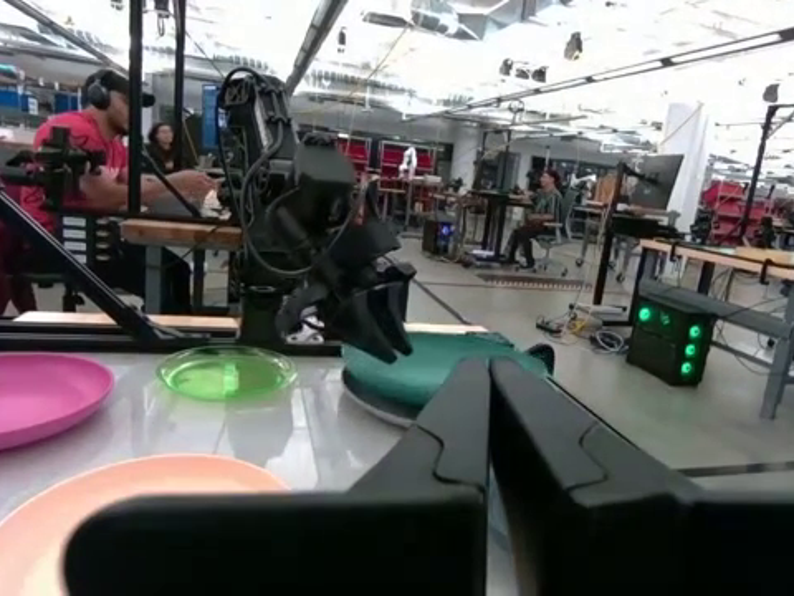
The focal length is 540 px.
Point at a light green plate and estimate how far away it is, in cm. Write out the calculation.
Location: (229, 373)
Edge pixels: (159, 373), (295, 373)
Apparent size = 295 - 159 = 136 px
Actual size ≈ 15.5 cm
Depth = focal length · actual size / apparent size = 540 · 15.5 / 136 = 61.5 cm
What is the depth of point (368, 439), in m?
0.544
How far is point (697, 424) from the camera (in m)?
2.848
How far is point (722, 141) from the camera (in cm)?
509.1
